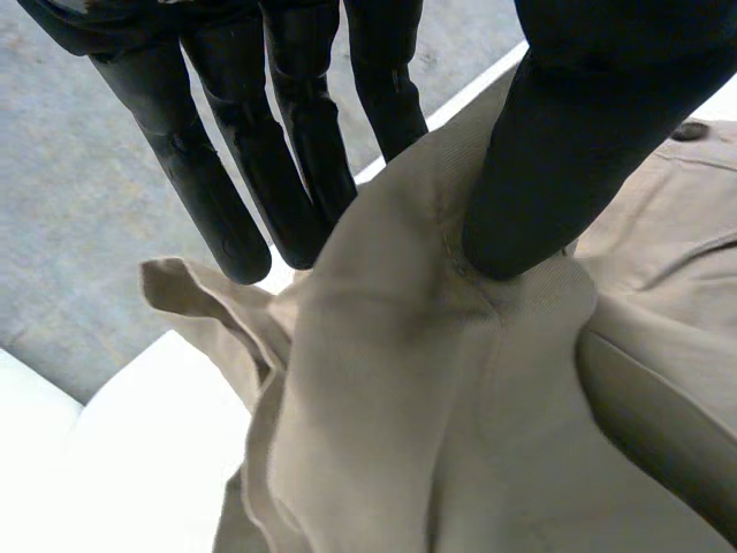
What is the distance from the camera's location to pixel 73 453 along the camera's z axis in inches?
22.61

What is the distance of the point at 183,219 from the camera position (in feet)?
2.242

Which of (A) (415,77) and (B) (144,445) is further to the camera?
(A) (415,77)

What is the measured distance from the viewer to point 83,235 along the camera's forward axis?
647 mm

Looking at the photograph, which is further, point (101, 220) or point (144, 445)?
point (101, 220)

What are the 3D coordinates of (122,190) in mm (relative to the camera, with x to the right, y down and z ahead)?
(-355, -129, 646)

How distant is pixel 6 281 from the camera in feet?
2.077

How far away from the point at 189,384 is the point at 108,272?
0.262 meters

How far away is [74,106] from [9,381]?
1.259ft

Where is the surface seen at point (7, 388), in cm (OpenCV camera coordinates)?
(-48.5, 14.5, 60.0)

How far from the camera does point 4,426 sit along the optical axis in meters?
0.551

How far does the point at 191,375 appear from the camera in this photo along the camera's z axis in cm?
55.1

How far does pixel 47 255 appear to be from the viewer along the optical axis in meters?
0.639

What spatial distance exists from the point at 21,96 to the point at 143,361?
389 mm

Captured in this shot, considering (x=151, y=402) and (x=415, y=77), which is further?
(x=415, y=77)

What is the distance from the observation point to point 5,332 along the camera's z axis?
65.1 cm

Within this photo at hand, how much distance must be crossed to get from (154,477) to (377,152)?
1.829ft
